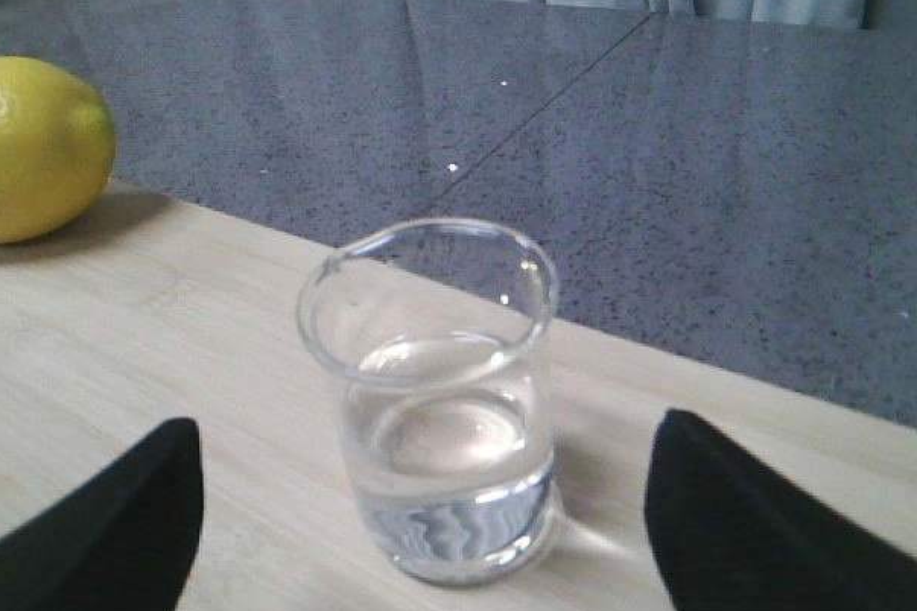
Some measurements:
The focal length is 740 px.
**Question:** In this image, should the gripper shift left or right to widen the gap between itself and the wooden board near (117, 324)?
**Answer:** right

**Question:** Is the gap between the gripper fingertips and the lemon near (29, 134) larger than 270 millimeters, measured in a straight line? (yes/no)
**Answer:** no

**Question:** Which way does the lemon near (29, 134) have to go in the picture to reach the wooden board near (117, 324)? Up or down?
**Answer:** down

